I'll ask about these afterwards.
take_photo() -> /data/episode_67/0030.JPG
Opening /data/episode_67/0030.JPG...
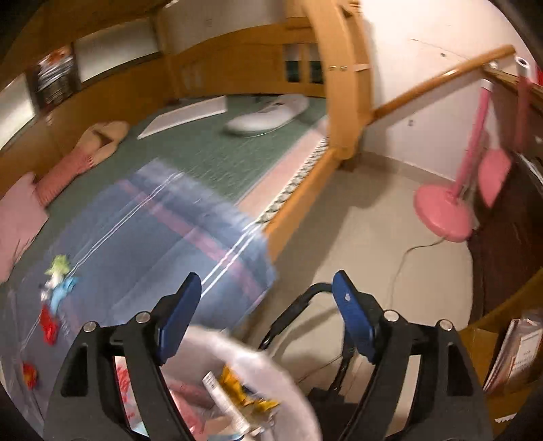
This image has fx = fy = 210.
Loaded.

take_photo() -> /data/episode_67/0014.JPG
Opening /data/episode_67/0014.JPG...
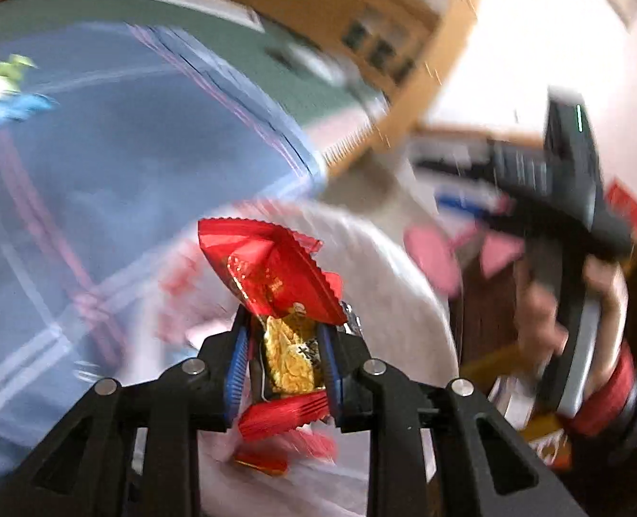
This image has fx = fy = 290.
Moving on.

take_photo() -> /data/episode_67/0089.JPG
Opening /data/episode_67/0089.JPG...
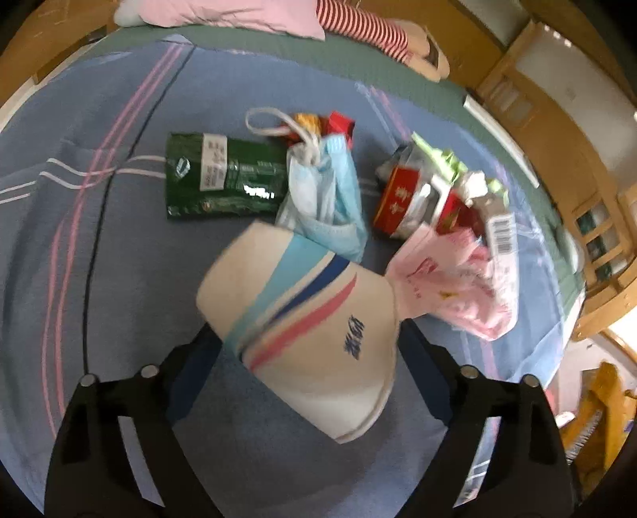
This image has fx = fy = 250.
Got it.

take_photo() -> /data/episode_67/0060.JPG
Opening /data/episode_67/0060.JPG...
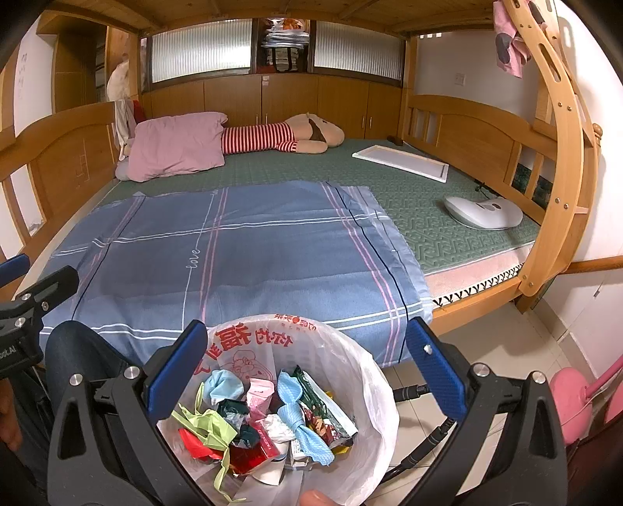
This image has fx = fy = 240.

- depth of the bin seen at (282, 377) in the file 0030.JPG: 154 millimetres
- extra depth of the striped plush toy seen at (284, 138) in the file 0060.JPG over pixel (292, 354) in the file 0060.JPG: 841 millimetres
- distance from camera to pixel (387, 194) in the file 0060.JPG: 783 millimetres
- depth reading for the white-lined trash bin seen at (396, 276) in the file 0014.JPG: 286 millimetres
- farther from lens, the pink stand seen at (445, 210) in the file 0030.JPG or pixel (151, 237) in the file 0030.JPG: the pink stand seen at (445, 210) in the file 0030.JPG
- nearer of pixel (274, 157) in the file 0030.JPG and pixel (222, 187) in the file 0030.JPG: pixel (222, 187) in the file 0030.JPG
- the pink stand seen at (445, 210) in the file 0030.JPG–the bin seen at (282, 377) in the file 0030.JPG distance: 1075 millimetres
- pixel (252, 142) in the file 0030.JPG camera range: 632 millimetres
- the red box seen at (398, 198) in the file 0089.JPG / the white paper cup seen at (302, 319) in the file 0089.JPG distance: 127 millimetres
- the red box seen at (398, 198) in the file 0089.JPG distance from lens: 174 millimetres
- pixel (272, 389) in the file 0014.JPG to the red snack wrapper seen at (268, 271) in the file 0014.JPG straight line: 43 millimetres
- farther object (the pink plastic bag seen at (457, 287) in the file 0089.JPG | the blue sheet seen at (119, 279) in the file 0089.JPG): the pink plastic bag
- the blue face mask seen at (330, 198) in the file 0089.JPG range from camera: 137 millimetres
